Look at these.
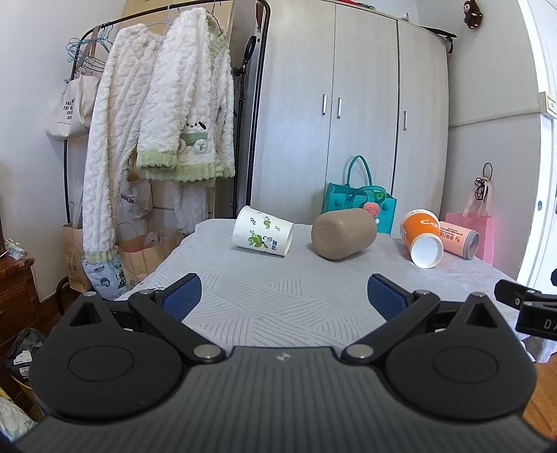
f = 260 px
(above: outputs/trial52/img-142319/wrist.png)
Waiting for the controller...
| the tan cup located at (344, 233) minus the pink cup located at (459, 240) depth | -70 millimeters |
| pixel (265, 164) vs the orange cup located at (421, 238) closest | the orange cup located at (421, 238) |
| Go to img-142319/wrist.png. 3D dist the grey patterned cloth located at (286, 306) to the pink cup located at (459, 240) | 407 millimeters |
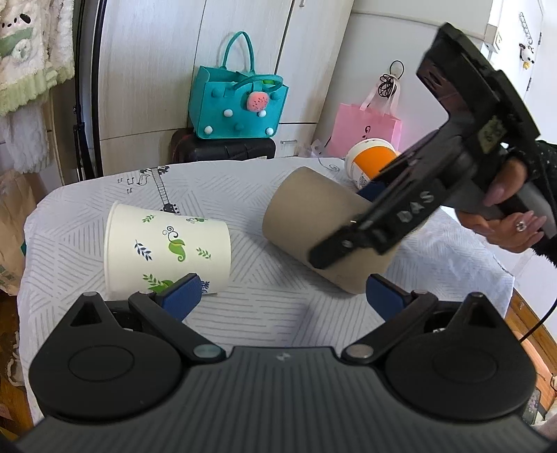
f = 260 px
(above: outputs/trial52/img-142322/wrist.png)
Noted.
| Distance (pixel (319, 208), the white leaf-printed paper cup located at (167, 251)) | 108 millimeters |
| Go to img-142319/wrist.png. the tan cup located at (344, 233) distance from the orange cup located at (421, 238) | 138 millimeters |
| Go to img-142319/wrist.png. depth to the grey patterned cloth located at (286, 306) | 248 millimeters |
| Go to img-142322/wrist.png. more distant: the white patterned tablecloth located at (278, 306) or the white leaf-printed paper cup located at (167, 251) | the white patterned tablecloth |
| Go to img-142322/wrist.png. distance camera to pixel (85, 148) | 827 millimeters |
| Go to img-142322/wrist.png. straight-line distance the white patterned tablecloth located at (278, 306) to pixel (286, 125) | 1070 millimeters |
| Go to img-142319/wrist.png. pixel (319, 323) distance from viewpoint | 222 millimeters |
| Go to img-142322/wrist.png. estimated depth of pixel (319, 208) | 186 millimeters |
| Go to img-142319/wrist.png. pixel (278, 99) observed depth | 1060 millimeters |
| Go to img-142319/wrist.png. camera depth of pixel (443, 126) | 1144 millimeters |
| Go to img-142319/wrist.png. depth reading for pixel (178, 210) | 1071 millimeters |
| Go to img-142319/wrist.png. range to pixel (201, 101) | 753 millimeters |
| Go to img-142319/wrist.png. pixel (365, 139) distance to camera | 1127 millimeters |
